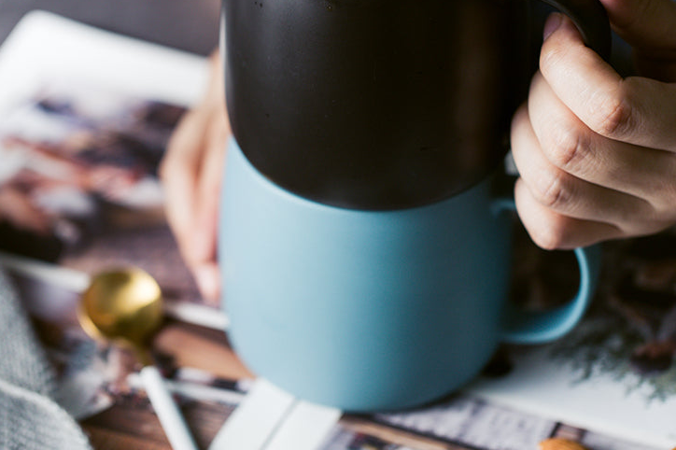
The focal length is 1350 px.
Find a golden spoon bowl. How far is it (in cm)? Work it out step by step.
Pixel: (122, 308)
Endpoints: (90, 285), (155, 330)
Apparent span = sqrt((155 - 90)^2 + (330 - 285)^2) = 79 px
Actual span ≈ 3.0 cm
Distance from the camera = focal length * actual span / apparent span = 1350 * 3.0 / 79 = 51.3 cm
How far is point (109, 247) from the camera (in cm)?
53.1
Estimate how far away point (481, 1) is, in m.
0.375
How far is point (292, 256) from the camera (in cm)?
42.9
